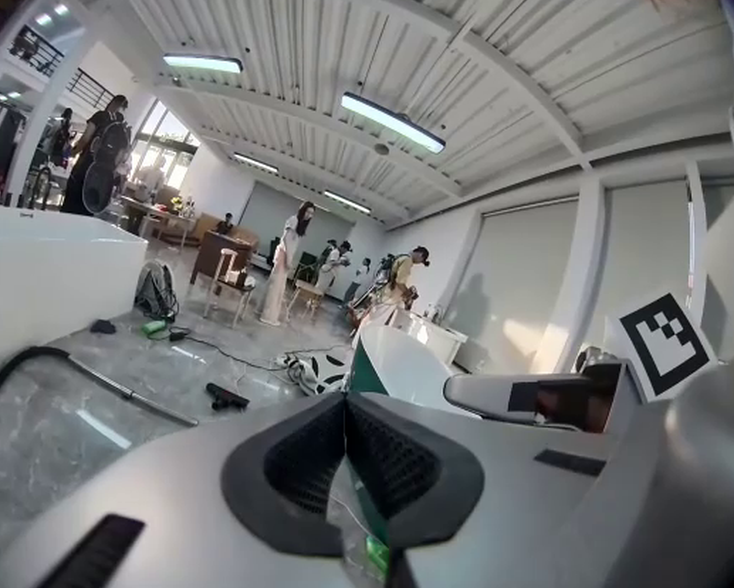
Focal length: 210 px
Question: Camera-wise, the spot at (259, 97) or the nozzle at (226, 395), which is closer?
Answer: the nozzle at (226, 395)

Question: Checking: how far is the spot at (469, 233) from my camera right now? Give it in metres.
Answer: 2.998 m

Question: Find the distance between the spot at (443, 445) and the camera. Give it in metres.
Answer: 0.066 m

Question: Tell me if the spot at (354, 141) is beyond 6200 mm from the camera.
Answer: nope

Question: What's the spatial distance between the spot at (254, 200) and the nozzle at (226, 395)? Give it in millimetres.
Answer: 4559 mm

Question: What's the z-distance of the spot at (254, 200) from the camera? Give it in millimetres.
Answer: 4225 mm

